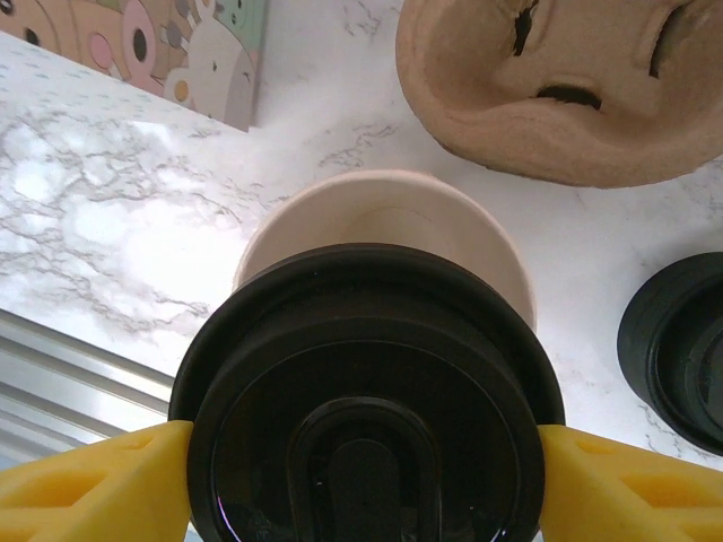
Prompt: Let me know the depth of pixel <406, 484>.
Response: 83 mm

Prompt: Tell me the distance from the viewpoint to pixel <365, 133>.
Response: 224 mm

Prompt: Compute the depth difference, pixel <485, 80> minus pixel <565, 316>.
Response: -64 mm

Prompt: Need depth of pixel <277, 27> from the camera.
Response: 220 mm

